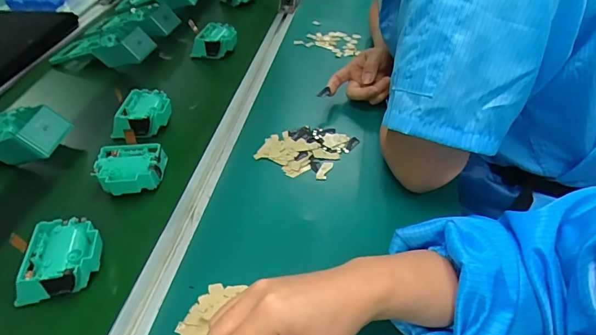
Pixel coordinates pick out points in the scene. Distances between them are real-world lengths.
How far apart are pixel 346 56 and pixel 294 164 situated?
0.310m

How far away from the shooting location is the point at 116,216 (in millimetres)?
508

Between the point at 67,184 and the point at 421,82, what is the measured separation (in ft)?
1.442

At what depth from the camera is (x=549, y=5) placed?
1.271 feet

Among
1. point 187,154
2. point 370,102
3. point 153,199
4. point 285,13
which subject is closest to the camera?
point 153,199

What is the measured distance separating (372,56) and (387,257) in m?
0.365

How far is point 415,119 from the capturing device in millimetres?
409

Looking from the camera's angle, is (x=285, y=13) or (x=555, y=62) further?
(x=285, y=13)

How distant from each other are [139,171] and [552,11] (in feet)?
1.533

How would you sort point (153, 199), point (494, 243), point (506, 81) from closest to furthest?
1. point (494, 243)
2. point (506, 81)
3. point (153, 199)

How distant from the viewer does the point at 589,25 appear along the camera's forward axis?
0.413 m

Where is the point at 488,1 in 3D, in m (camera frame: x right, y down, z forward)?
(0.177, -0.154, 0.387)

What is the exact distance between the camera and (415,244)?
393mm

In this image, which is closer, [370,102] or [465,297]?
[465,297]

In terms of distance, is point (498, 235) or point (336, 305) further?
point (498, 235)

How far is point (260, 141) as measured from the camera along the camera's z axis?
1.960 feet

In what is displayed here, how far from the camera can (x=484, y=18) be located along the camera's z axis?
1.279 ft

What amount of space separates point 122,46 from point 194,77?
131 millimetres

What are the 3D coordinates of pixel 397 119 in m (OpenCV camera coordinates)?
(0.102, -0.049, 0.428)

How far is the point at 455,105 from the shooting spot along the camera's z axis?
406mm

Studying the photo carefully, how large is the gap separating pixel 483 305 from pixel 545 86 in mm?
276

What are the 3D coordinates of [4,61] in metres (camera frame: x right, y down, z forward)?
(-0.535, -0.192, 0.760)

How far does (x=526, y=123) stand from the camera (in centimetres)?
51.5
